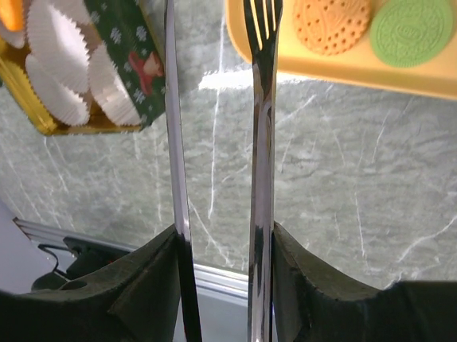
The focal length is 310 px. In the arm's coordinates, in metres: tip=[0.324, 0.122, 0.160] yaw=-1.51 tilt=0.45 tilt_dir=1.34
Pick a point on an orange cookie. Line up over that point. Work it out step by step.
Orange cookie: pixel (332, 19)
Spot straight below the gripper: (312, 97)
Offset right in the picture ≈ 0.008 m
Offset up in the picture ≈ 0.061 m
Picture right, in the arm's axes = (cos(yaw), sin(yaw)) = (cos(-1.51), sin(-1.51)) = (0.061, -0.998)
Picture up, in the arm's axes = (-sin(yaw), cos(yaw)) = (0.998, 0.061)
Move = offset right · picture right + offset up · picture up = 0.008 · (0.061, -0.998) + 0.061 · (0.998, 0.061) = (0.061, -0.004) m
Target = tip + move = (0.324, 0.122) + (0.061, -0.004) = (0.385, 0.118) m
Distance to move = √(0.061² + (-0.004)²) = 0.061 m
Lined up before the move (within 0.02 m)? 0.061 ≥ 0.02, so no
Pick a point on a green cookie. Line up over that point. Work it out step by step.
Green cookie: pixel (412, 30)
Spot straight below the gripper: (312, 97)
Offset right in the picture ≈ 0.055 m
Offset up in the picture ≈ 0.059 m
Picture right, in the arm's axes = (cos(yaw), sin(yaw)) = (cos(-1.51), sin(-1.51)) = (0.061, -0.998)
Picture up, in the arm's axes = (-sin(yaw), cos(yaw)) = (0.998, 0.061)
Move = offset right · picture right + offset up · picture up = 0.055 · (0.061, -0.998) + 0.059 · (0.998, 0.061) = (0.062, -0.051) m
Target = tip + move = (0.324, 0.122) + (0.062, -0.051) = (0.386, 0.071) m
Distance to move = √(0.062² + (-0.051)²) = 0.080 m
Lined up before the move (within 0.02 m)? 0.080 ≥ 0.02, so no
